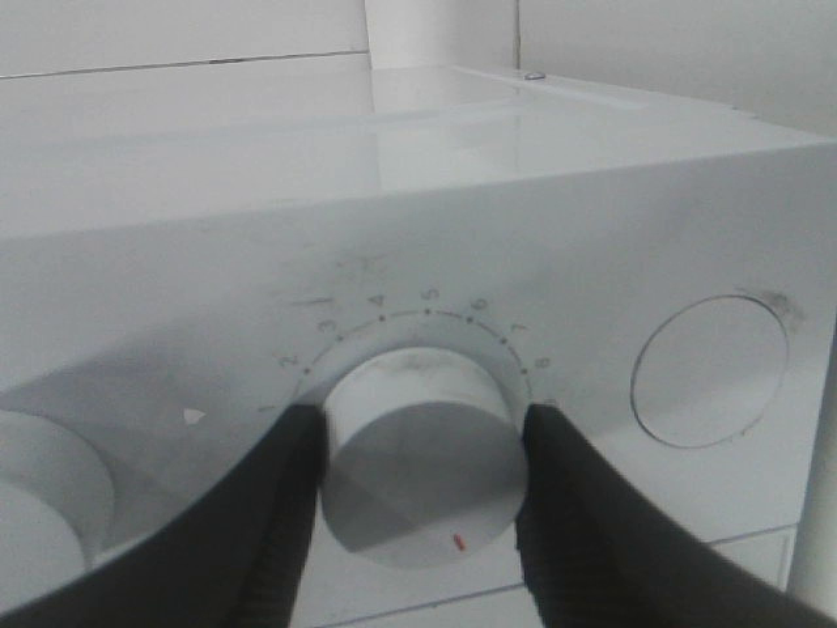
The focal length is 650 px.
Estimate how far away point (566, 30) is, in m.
0.285
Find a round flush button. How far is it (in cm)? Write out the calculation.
Position in the image: (709, 370)
Edges: (649, 433), (771, 311)
Size in pixels = √((771 − 649)² + (433 − 311)²) = 173 px
Physical size ≈ 3.4 cm
Distance = focal length × physical size / size in pixels = 650 × 3.4 / 173 = 12.8 cm
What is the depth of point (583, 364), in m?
0.121
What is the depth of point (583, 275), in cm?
11.5
